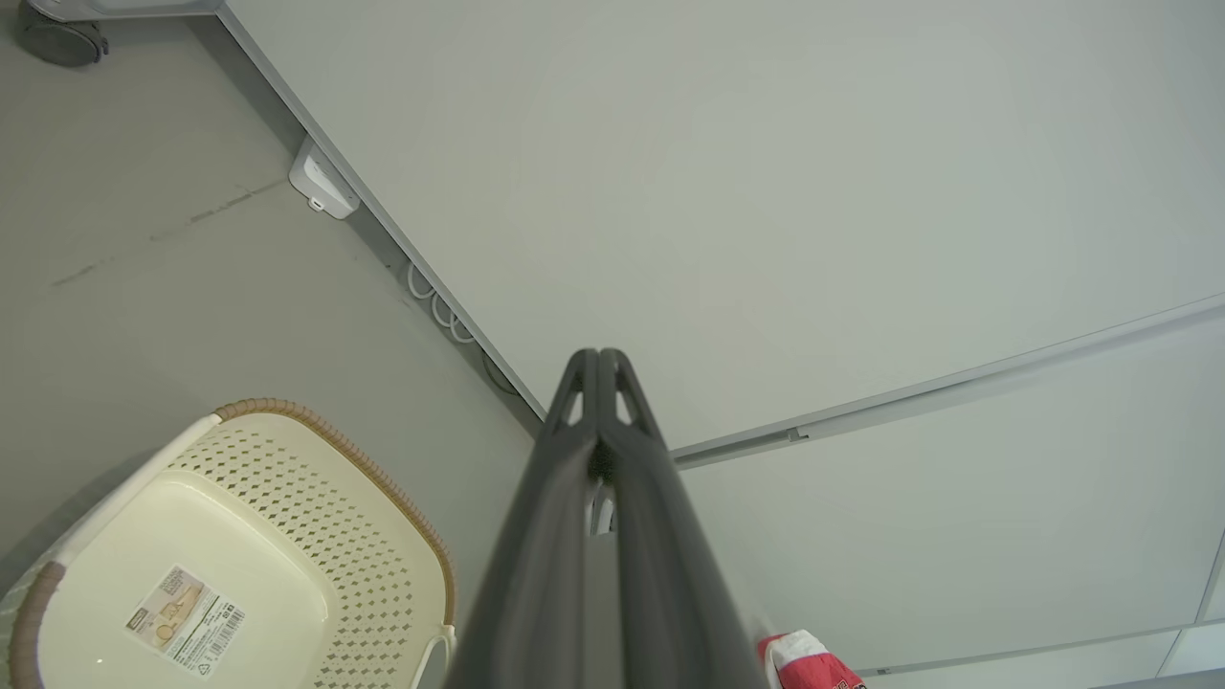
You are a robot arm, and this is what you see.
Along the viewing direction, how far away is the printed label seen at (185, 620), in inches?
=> roughly 14.5in
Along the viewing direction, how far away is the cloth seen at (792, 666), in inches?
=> roughly 22.1in
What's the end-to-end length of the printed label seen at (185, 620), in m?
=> roughly 0.079m
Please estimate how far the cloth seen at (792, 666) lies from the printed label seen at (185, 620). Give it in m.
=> roughly 0.630m
